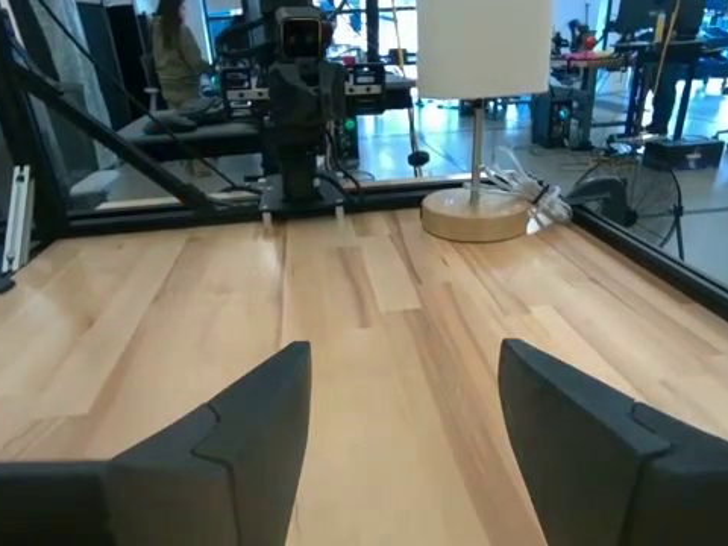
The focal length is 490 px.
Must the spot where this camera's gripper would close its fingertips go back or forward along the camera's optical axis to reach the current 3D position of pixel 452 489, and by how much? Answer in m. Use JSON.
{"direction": "forward", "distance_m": 0.174}

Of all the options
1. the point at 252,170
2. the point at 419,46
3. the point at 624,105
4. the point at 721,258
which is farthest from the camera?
the point at 624,105

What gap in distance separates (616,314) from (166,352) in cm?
40.6

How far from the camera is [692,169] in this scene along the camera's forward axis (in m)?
4.068

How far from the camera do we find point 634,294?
0.480 meters

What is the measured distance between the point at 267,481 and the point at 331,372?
12.75 inches

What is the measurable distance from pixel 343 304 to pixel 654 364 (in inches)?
10.77

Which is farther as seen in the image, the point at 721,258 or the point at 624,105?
the point at 624,105

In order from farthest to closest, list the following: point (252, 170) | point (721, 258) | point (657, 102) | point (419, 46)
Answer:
point (657, 102)
point (721, 258)
point (252, 170)
point (419, 46)

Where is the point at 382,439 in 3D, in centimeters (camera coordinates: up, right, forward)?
(-10.9, 1.2, 32.2)

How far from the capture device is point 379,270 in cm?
56.0

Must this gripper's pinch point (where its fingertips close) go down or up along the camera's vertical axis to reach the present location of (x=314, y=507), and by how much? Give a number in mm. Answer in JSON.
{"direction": "down", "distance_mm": 113}

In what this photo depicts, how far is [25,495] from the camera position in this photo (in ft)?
0.114

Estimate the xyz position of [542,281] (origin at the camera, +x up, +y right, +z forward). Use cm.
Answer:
(-0.9, 18.7, 51.6)

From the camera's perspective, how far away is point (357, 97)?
1.882 ft

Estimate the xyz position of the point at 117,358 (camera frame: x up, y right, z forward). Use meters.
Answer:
(-0.074, -0.212, 0.421)

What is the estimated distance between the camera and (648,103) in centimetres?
433.8

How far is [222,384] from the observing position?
1.257 ft

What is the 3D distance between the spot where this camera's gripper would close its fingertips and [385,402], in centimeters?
25.7

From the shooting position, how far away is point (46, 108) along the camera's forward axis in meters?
0.679

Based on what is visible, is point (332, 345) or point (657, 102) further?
point (657, 102)

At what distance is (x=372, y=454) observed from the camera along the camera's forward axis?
310 millimetres

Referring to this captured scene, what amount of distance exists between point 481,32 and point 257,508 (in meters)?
0.565

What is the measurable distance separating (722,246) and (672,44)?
2.190 metres

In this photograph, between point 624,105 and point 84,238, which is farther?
point 624,105

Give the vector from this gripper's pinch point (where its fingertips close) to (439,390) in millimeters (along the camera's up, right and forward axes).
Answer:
(-67, 45, 254)

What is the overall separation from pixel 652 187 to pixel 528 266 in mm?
2986
